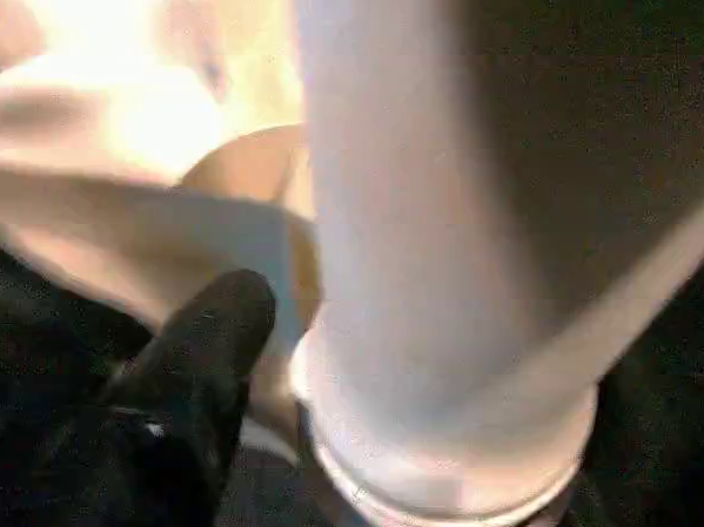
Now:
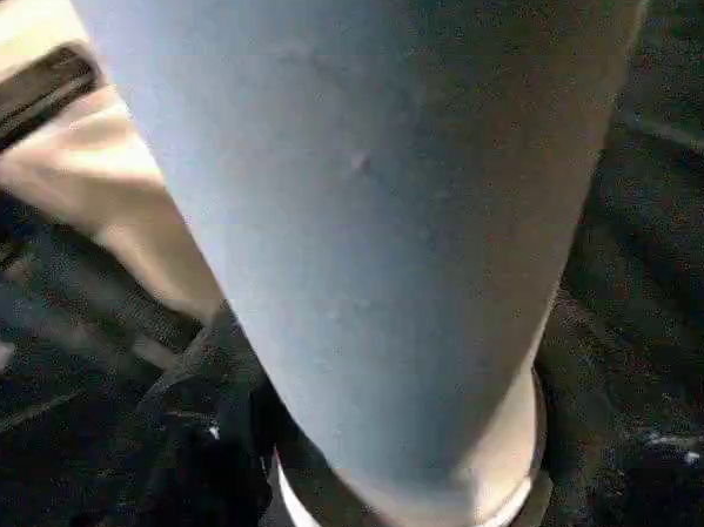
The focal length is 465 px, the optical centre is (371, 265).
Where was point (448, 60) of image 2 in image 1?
moved
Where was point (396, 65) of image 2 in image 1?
moved
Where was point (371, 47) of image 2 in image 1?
moved
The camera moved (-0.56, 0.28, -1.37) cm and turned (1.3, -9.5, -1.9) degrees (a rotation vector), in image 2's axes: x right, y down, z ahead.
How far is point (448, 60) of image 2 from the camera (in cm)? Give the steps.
In image 1: it moved, so can't triangulate
Estimated depth ≈ 3.6 cm
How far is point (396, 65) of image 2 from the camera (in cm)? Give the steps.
In image 1: it moved, so can't triangulate
Estimated depth ≈ 3.6 cm
